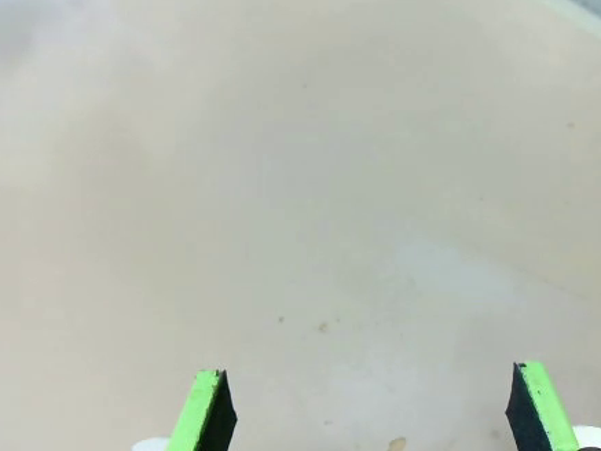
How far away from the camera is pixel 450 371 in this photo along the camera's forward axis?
0.249 m

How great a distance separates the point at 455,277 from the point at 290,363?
106 millimetres

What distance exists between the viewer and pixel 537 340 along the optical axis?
242 mm

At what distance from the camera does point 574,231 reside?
0.265 metres

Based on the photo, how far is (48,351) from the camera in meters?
0.332

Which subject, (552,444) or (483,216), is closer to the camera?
(552,444)

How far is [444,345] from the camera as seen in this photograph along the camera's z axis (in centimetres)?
25.7

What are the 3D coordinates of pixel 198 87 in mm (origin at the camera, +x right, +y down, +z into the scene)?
(-89, -120, 420)

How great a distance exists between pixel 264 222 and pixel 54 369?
0.615ft

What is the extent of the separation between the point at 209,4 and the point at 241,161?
0.231m

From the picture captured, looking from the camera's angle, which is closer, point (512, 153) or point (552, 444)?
point (552, 444)

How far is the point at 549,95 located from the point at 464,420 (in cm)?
23.0

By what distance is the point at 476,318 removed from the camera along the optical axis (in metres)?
0.258

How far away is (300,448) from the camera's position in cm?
25.1

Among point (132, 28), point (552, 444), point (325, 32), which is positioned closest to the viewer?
point (552, 444)

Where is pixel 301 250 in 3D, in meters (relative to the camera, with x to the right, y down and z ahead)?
(0.001, 0.016, 0.311)

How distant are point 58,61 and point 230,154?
326 mm

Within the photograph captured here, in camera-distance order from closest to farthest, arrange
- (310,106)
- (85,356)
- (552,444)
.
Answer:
(552,444)
(85,356)
(310,106)

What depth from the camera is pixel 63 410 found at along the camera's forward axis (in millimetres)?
304

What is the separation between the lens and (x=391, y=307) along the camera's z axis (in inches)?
10.88

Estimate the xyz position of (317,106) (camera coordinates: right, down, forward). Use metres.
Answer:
(0.011, -0.089, 0.369)

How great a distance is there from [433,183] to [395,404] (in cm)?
13.9

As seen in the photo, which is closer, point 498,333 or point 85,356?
point 498,333
